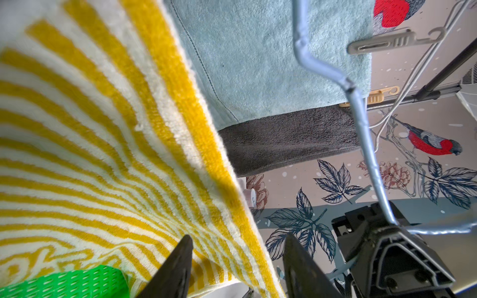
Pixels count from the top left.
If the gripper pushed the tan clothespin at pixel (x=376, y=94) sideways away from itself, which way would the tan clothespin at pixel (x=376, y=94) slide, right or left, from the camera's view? right
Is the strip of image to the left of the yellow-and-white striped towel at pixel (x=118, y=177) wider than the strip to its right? no
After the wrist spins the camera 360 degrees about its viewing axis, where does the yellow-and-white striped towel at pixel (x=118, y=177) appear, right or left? left
